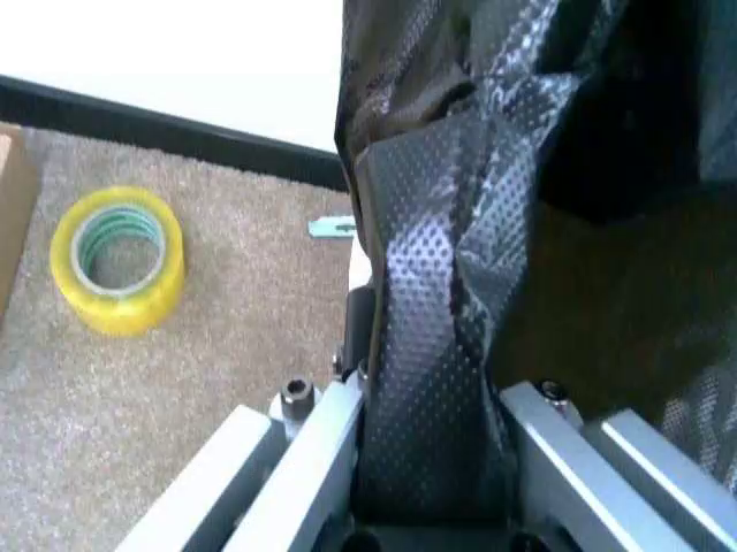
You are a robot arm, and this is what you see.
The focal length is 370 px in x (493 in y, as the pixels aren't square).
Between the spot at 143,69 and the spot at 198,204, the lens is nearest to the spot at 143,69.
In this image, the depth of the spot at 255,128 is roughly 19 in.
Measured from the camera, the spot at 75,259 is 15 in away.
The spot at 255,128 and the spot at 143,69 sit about 5 in from each other.
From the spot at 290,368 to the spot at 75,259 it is 10 in.
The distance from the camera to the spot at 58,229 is 15 in.
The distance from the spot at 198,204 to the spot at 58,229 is 6 in.
